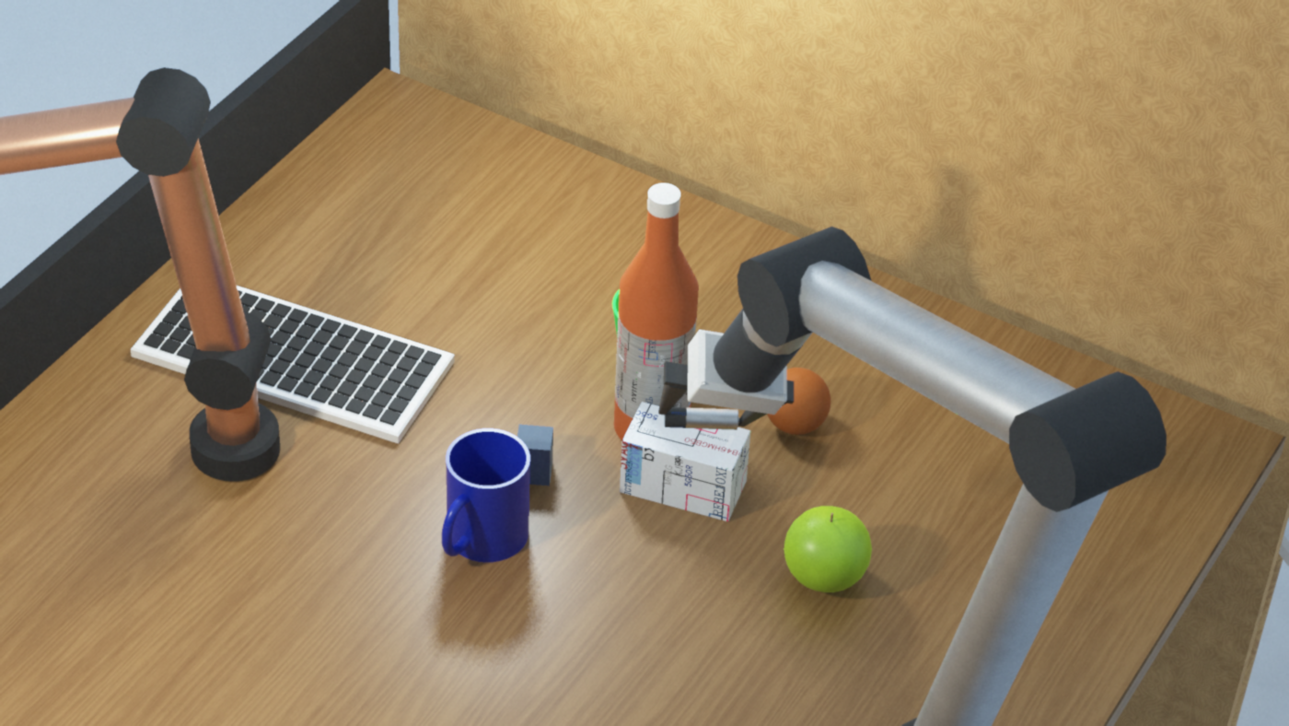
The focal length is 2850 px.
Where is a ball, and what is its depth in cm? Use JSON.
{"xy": [806, 403], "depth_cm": 280.5}
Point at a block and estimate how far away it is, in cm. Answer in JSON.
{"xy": [539, 451], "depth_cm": 275.5}
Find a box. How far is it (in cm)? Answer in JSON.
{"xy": [684, 464], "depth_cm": 272.7}
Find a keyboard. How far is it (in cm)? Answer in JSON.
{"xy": [319, 364], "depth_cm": 287.4}
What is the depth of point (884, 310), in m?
2.18
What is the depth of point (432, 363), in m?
2.88
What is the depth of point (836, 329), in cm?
221.6
